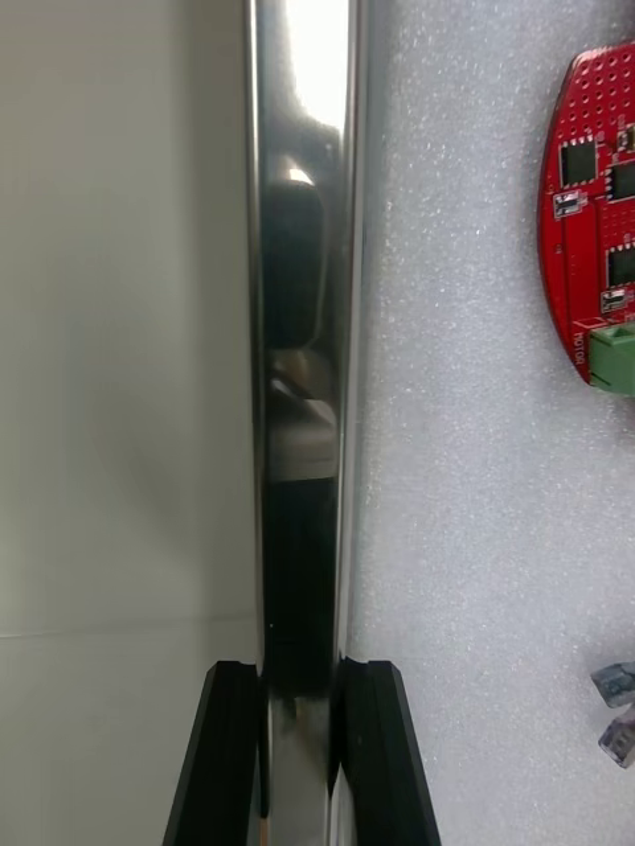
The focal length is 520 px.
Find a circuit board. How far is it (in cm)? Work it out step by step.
Position in the image: (597, 292)
Opposite edges: (586, 52), (586, 382)
Apparent span = 382 − 52 = 330 px
True span ≈ 5.9 cm
Depth = focal length × true span / apparent span = 520 × 5.9 / 330 = 9.3 cm
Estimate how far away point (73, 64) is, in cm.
8.3
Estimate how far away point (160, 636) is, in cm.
12.3
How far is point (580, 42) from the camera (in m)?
0.088
